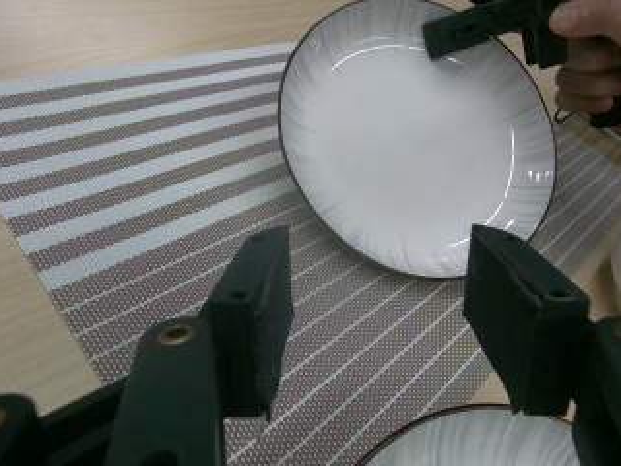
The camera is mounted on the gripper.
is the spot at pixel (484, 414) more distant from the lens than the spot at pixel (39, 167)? no
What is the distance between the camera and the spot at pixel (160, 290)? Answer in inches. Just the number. 7.8
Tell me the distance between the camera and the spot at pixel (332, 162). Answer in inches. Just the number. 9.9
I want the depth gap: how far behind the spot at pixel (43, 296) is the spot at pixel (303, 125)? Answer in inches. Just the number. 2.5
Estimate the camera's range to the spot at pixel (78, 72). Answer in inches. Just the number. 11.1
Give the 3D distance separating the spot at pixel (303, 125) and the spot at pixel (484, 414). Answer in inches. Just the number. 6.9
